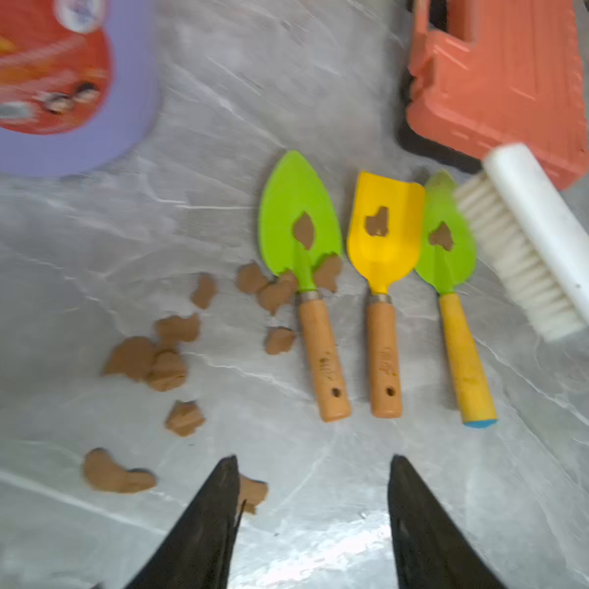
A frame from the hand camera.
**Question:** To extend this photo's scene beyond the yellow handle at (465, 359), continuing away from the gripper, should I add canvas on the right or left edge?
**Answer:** Right.

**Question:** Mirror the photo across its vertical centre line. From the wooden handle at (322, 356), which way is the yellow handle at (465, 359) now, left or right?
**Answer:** Left.

